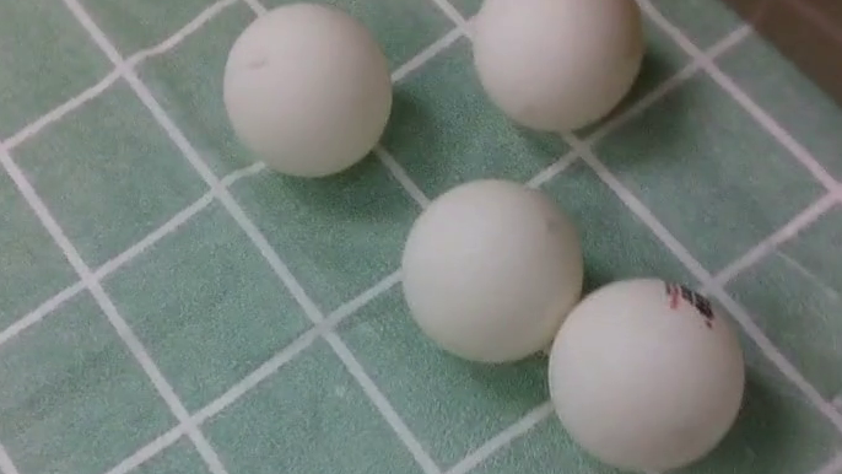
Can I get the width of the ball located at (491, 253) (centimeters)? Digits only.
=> 3.9
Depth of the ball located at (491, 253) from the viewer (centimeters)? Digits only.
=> 23.1
